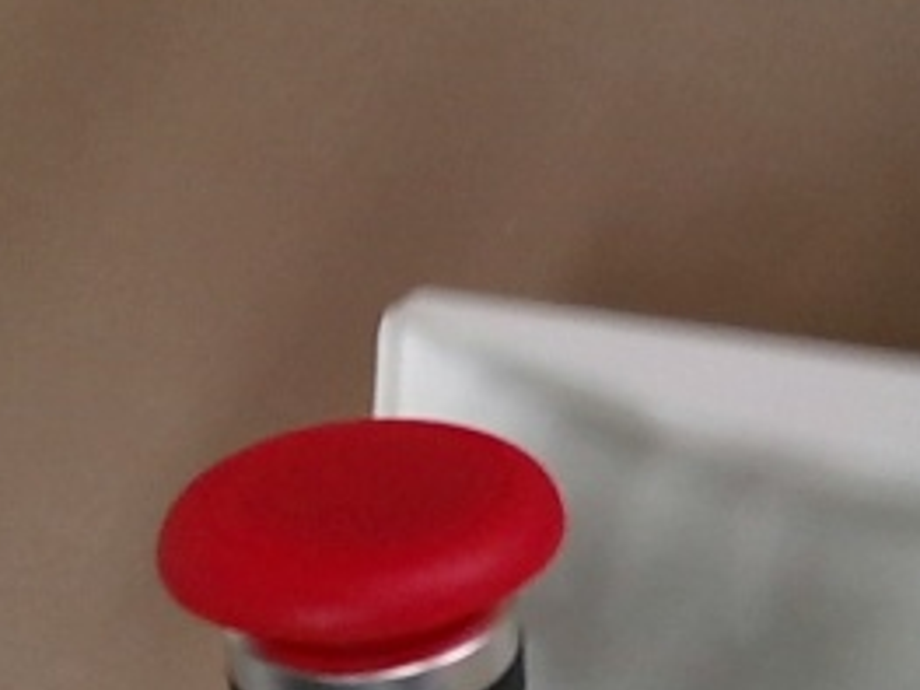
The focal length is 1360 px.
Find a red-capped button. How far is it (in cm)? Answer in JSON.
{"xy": [362, 548], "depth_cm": 12.3}
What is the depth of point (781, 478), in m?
0.198
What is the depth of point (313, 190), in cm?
38.3
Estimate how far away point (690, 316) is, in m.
0.374
